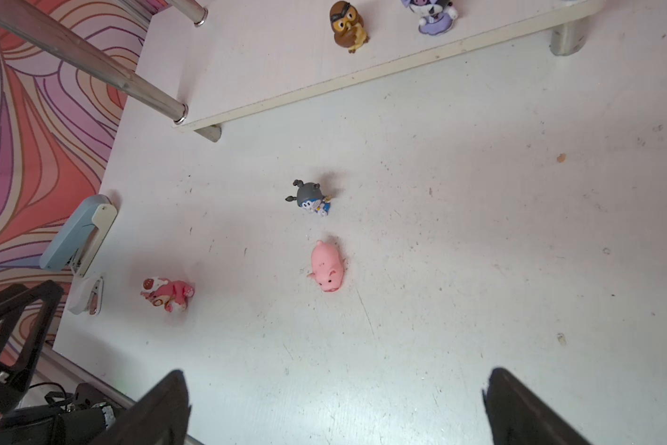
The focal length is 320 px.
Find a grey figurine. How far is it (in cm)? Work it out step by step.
Pixel: (311, 200)
Edge pixels: (297, 189), (330, 205)
Apparent size = √((330 − 297)² + (205 − 189)²) = 37 px
Actual size ≈ 4.3 cm
Distance from the camera = focal length × actual size ÷ apparent size = 320 × 4.3 ÷ 37 = 37.2 cm
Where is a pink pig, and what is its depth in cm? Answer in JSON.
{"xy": [327, 275], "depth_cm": 32.9}
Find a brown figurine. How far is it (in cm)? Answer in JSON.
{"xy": [352, 37], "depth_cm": 31.2}
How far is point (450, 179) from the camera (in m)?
0.317
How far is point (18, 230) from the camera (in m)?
0.606
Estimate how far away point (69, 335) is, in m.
0.580
